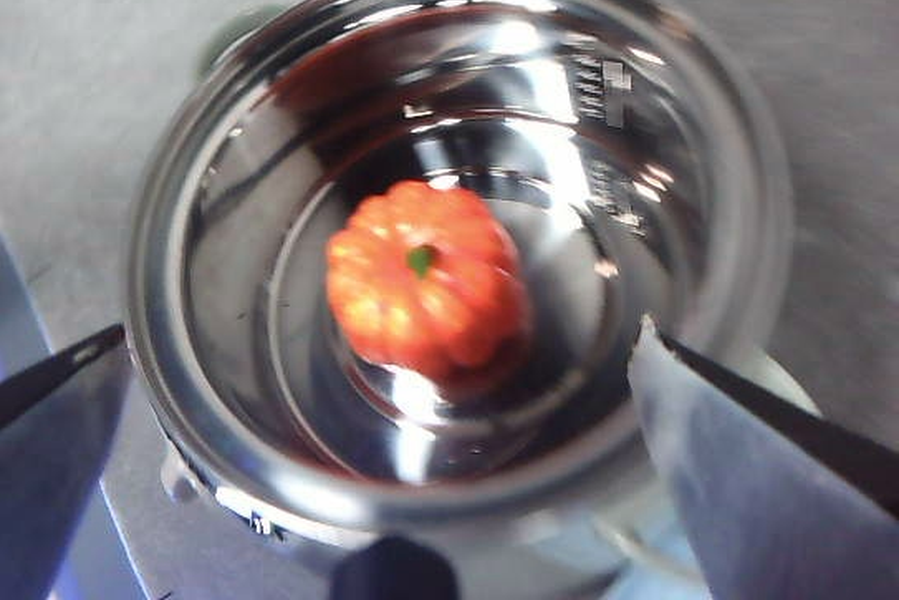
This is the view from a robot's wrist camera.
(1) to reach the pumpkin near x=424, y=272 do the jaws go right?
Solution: yes
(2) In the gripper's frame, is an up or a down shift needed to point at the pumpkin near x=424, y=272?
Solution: down
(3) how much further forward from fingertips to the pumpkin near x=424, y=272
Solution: 138mm
